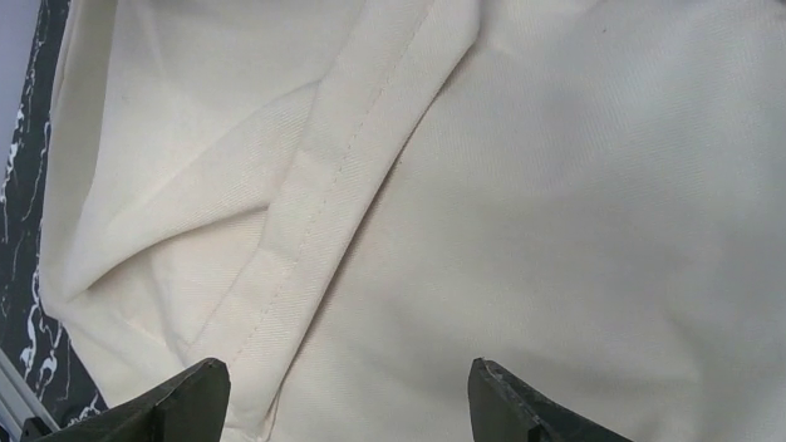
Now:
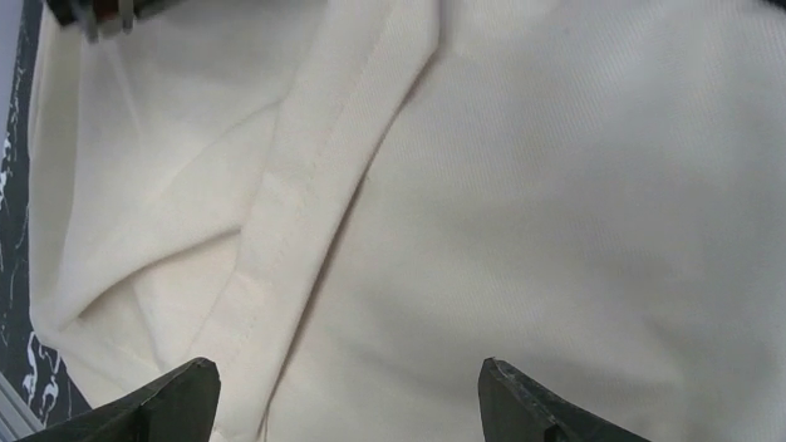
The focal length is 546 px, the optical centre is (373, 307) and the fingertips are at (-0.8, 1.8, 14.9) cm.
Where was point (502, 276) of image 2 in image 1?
[525, 268]
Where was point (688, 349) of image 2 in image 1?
[706, 346]
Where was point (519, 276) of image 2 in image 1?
[541, 269]
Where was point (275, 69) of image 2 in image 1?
[315, 46]
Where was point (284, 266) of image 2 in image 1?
[310, 244]
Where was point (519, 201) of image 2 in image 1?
[547, 194]
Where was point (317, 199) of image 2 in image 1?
[348, 179]
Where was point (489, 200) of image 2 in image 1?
[517, 191]
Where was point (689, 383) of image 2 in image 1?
[706, 380]
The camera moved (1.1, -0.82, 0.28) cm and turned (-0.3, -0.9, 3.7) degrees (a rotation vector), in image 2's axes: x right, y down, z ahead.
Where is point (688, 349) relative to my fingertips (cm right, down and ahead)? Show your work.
Match in image 1: (706, 346)
Lens distortion: small
With the camera's turn undone = (706, 346) rotated by (0.3, 0.9, -3.7) degrees = (720, 321)
Parallax in x = 720 - 688 = 32 px
Pixels from centre = 720 - 373 = 347 px
Depth = (focal length × move right - pixels from centre × move ahead) / parallax = (546 × 1.1 - 347 × 0.28) / 32 = (600.6 - 97.16) / 32 = 503.44 / 32 = 15.7 cm
Right of the camera = (x - centre x) × depth / focal length = (688 - 373) × 15.7 / 546 = 9.1 cm
Down from the camera = (y - centre y) × depth / focal length = (349 - 307) × 15.7 / 546 = 1.2 cm
Offset = (right, down, depth) - fingertips = (9.1, 1.2, 15.7) - (-0.8, 1.8, 14.9) = (9.9, -0.6, 0.8) cm
Would the fingertips close on that exact spot? no
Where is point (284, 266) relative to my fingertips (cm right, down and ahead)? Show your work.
Match in image 1: (310, 244)
Lens distortion: small
With the camera's turn undone = (310, 244) rotated by (0.3, 0.9, -3.7) degrees = (315, 245)
Parallax in x = 315 - 284 = 31 px
Pixels from centre = 315 - 373 = -58 px
Depth = (focal length × move right - pixels from centre × move ahead) / parallax = (546 × 1.1 - (-58) × 0.28) / 31 = (600.6 - (-16.24)) / 31 = 616.84 / 31 = 19.9 cm
Right of the camera = (x - centre x) × depth / focal length = (284 - 373) × 19.9 / 546 = -3.2 cm
Down from the camera = (y - centre y) × depth / focal length = (266 - 307) × 19.9 / 546 = -1.5 cm
Offset = (right, down, depth) - fingertips = (-3.2, -1.5, 19.9) - (-0.8, 1.8, 14.9) = (-2.4, -3.3, 5.0) cm
Would the fingertips close on that exact spot? no
